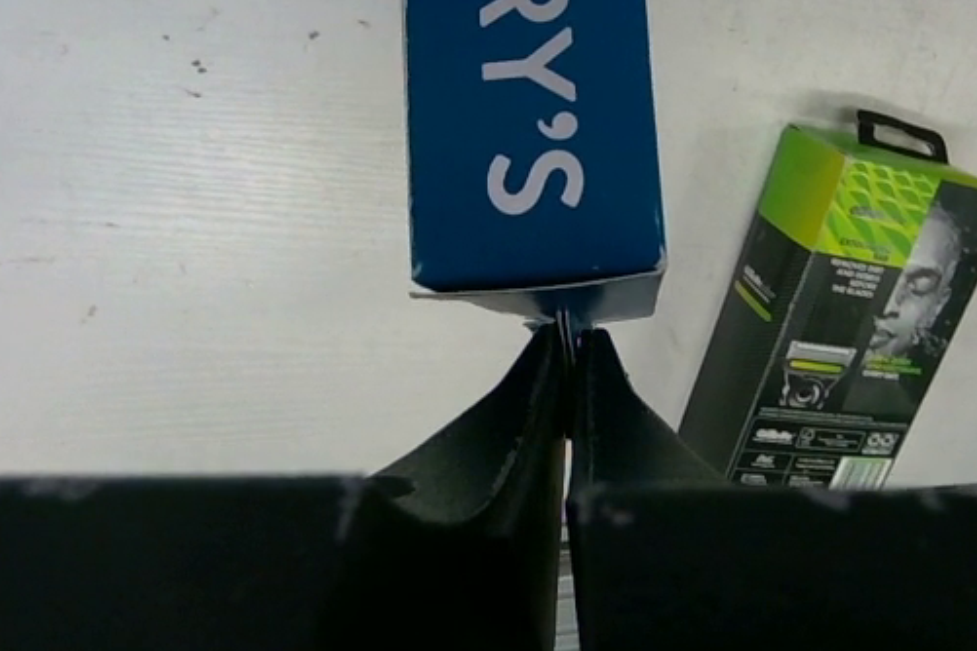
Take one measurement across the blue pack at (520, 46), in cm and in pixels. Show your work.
Real size ~ 3.3 cm
Opposite edges: (406, 49), (645, 43)
Apparent size = sqrt((645 - 406)**2 + (49 - 43)**2) = 239 px
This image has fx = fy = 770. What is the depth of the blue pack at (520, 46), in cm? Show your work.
Depth = focal length * real size / apparent size = 770 * 3.3 / 239 = 10.6 cm
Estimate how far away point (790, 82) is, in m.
0.353
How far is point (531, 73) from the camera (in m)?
0.106
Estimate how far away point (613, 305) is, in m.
0.127
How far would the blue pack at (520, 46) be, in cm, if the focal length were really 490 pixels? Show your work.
Depth = focal length * real size / apparent size = 490 * 3.3 / 239 = 6.8 cm
